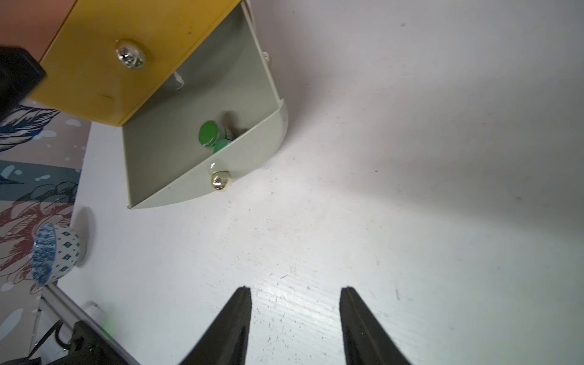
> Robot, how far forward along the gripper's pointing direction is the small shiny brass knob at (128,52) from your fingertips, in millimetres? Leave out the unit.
145
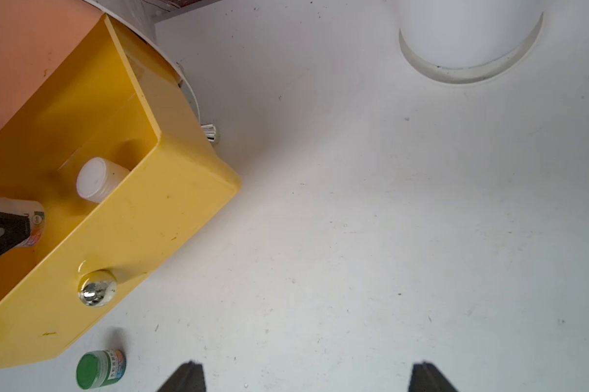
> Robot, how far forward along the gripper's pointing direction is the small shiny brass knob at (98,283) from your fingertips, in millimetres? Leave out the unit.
105
